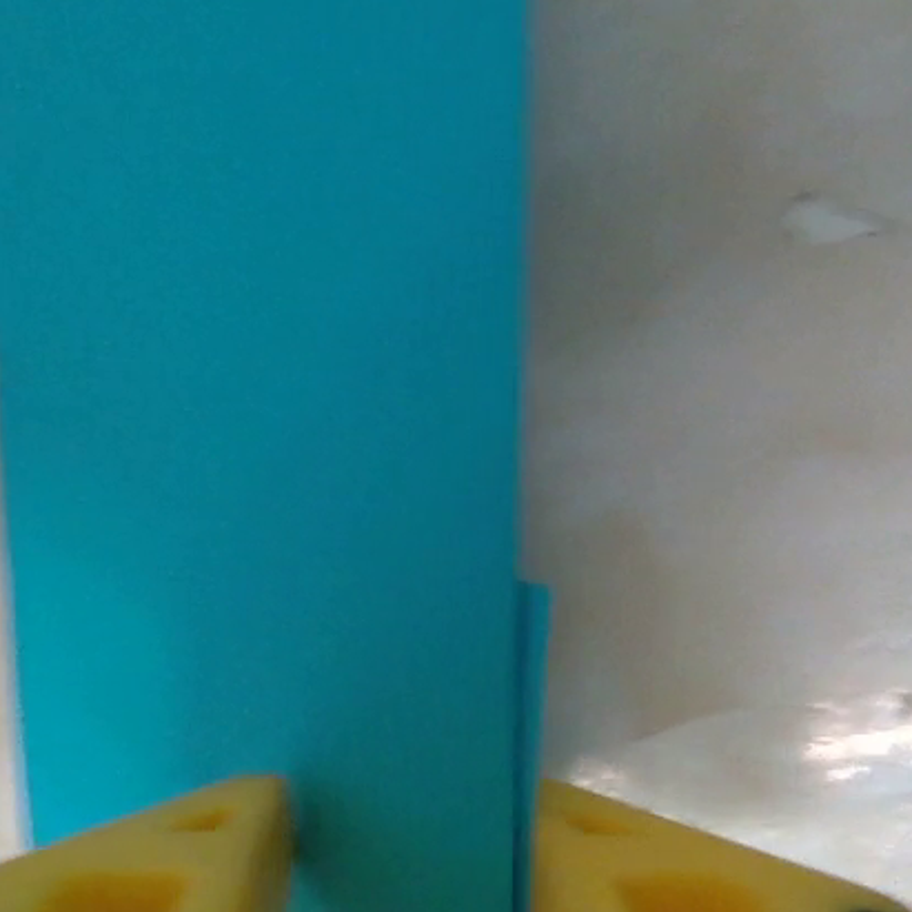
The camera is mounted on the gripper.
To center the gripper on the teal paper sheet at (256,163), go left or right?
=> Left.
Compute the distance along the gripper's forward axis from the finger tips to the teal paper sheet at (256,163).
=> Around 1.1 inches.
